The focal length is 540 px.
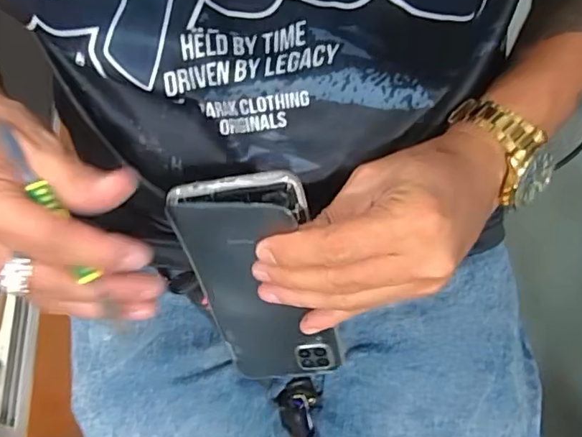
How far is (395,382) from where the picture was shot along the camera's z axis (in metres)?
0.383

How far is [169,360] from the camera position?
0.367 m

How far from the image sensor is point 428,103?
1.038 ft

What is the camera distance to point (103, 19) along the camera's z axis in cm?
27.1

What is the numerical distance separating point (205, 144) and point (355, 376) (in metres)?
0.204

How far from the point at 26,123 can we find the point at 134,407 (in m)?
0.197

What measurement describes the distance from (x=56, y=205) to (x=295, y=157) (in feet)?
0.433

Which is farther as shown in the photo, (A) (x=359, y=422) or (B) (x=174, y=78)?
(A) (x=359, y=422)

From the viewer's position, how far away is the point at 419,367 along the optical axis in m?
0.376

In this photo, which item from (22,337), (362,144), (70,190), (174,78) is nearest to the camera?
(70,190)

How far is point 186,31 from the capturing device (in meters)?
0.284

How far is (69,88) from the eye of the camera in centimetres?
33.2

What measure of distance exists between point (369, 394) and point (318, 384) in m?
0.041

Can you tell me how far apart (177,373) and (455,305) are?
0.652 feet

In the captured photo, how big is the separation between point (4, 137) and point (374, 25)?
7.49 inches

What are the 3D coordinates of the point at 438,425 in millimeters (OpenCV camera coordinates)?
(101, 142, 370)

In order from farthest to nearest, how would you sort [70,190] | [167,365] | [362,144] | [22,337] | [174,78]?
[22,337] → [167,365] → [362,144] → [174,78] → [70,190]

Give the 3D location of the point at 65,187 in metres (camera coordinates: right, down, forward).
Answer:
(-0.107, -0.015, 0.256)

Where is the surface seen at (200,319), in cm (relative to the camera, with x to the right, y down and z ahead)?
(-6.4, 7.1, 38.1)

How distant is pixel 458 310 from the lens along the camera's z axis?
0.383 metres

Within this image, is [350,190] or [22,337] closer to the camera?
[350,190]

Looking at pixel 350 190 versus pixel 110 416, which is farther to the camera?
pixel 110 416

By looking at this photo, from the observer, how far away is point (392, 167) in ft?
0.940
